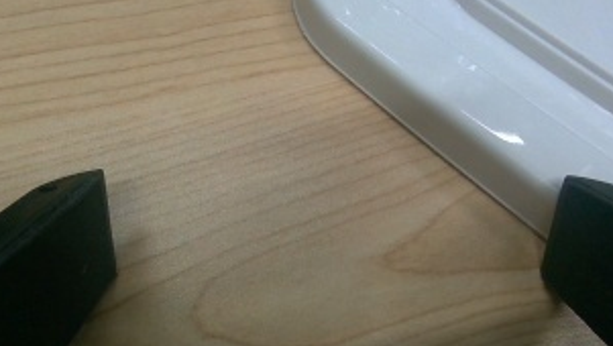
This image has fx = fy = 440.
### Range to point (591, 94)?
That's 0.114 m.

### camera to point (530, 245) distance pls
The depth is 0.101 m.

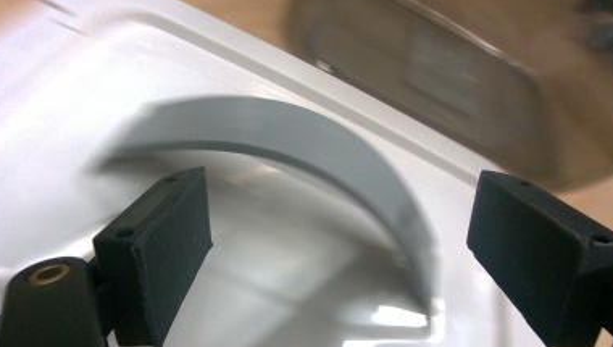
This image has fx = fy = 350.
### Range to point (173, 100)?
That's 0.146 m.

### camera to point (405, 144) distance pls
The depth is 0.182 m.

